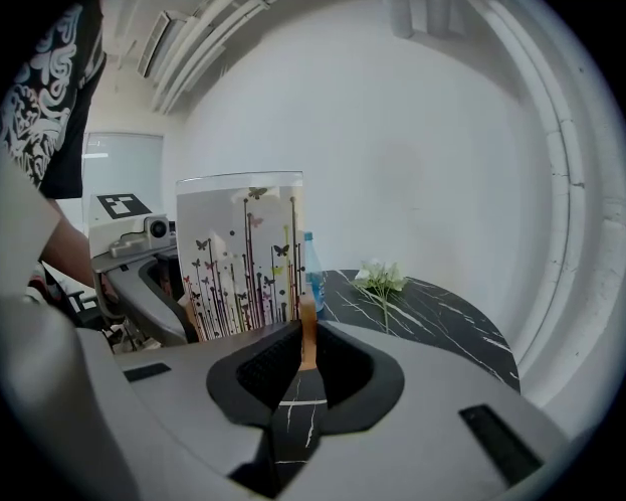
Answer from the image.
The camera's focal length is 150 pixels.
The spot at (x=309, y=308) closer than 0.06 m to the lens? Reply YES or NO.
NO

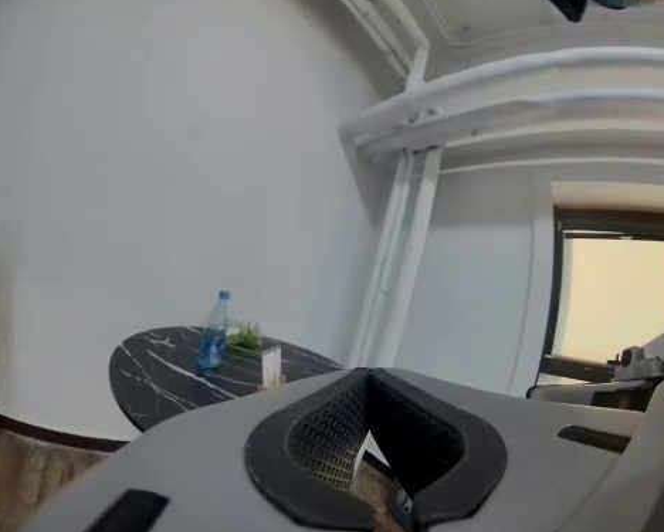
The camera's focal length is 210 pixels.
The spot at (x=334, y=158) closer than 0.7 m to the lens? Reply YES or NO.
NO

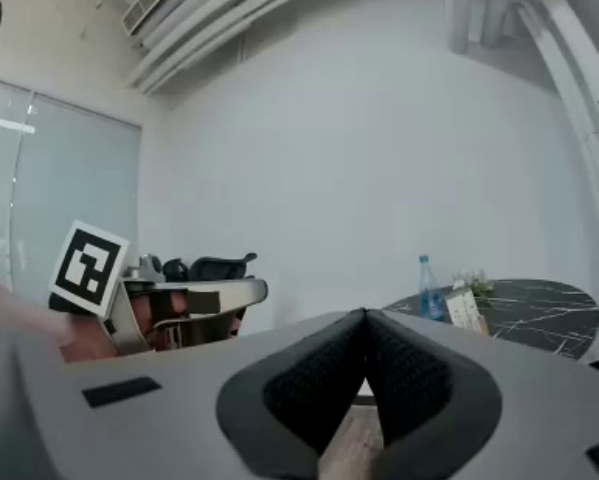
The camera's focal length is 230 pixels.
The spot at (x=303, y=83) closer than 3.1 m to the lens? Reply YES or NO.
YES

